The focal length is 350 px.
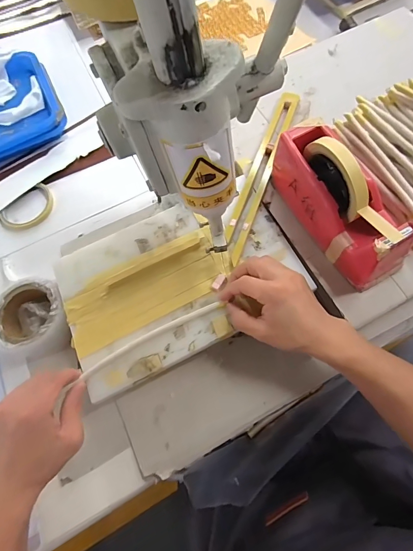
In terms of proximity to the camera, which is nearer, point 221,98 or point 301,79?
point 221,98

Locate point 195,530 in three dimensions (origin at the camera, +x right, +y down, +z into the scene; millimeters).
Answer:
(-14, 391, 575)

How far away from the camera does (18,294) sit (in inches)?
19.97

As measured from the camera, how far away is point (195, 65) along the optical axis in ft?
0.66

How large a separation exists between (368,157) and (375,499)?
450 millimetres

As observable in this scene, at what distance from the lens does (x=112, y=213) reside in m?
0.57

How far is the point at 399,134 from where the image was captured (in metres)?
0.41

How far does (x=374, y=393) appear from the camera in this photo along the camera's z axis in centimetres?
37.7

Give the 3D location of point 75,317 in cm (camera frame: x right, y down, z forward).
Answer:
(-16.3, 5.0, 45.9)

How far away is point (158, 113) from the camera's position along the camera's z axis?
21.4 centimetres

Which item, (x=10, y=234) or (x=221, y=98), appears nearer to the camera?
(x=221, y=98)

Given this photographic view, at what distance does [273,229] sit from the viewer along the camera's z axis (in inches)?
18.18

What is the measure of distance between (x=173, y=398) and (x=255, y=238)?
0.23m

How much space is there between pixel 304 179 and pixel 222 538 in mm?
529

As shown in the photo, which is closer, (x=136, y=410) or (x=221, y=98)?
(x=221, y=98)

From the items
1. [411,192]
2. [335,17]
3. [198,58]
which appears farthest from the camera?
[335,17]

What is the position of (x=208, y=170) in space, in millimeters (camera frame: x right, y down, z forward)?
(3, -84, 270)

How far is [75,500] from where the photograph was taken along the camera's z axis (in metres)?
0.44

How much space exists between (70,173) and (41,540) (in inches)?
19.78

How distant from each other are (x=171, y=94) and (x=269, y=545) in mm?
524

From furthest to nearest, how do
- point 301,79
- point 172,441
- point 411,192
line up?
1. point 301,79
2. point 172,441
3. point 411,192

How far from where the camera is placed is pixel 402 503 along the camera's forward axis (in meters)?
0.47

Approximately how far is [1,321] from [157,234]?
23.4 cm
